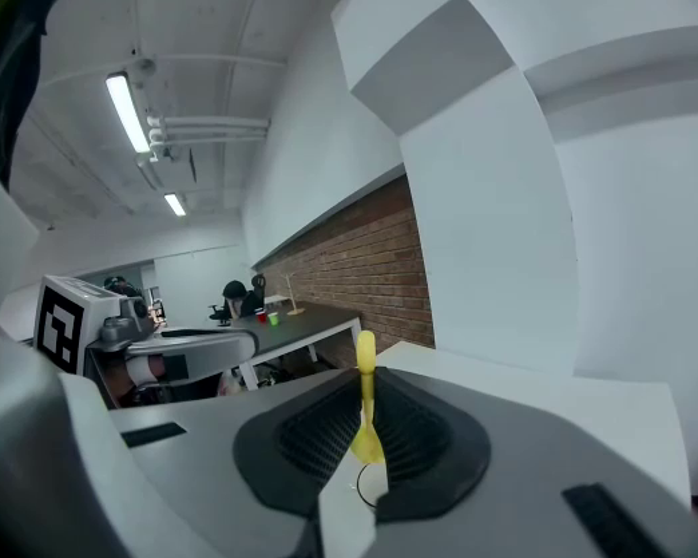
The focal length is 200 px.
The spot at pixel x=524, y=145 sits 28 cm from the camera.
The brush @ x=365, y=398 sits 11 cm from the camera.
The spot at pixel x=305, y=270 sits 204 cm from the camera.
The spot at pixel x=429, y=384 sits 9 cm from the camera.
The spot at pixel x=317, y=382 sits 10 cm from the camera.
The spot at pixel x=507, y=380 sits 36 cm from the camera.
